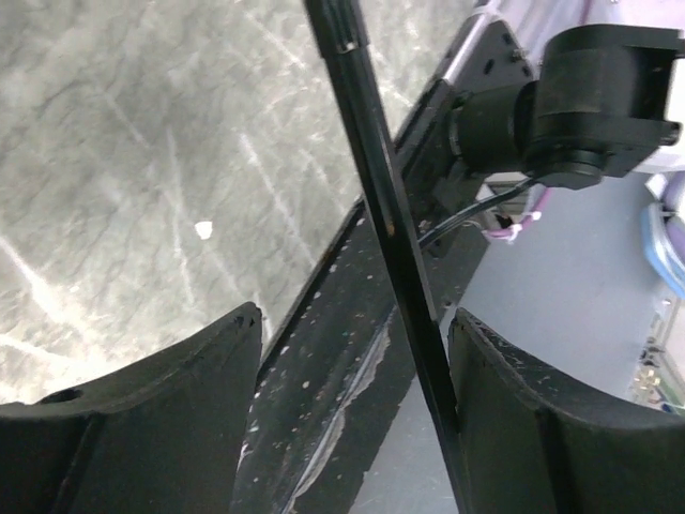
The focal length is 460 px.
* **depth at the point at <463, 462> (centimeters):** 12
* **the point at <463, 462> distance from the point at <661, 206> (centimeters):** 56
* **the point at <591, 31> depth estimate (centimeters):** 24
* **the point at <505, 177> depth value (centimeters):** 36
